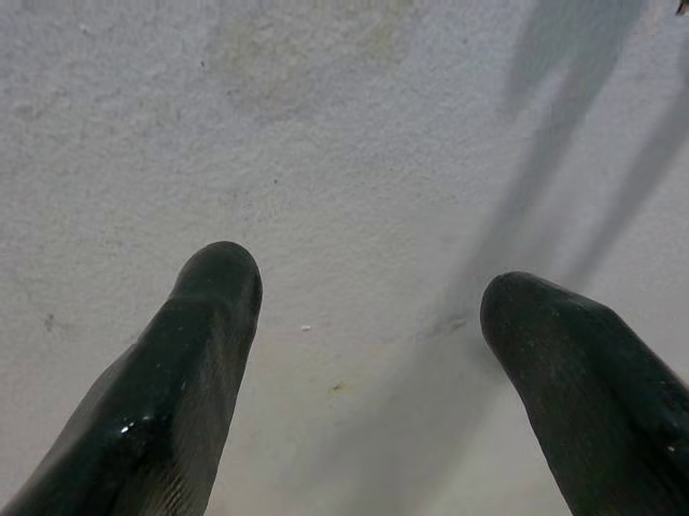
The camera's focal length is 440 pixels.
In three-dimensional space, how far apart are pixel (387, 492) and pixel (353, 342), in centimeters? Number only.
21.0
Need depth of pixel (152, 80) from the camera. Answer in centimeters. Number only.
12.2
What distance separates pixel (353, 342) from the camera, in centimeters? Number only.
22.5
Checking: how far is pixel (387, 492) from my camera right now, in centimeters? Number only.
36.6
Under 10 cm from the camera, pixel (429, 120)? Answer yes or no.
No.
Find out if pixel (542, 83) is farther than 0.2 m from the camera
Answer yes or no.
No.
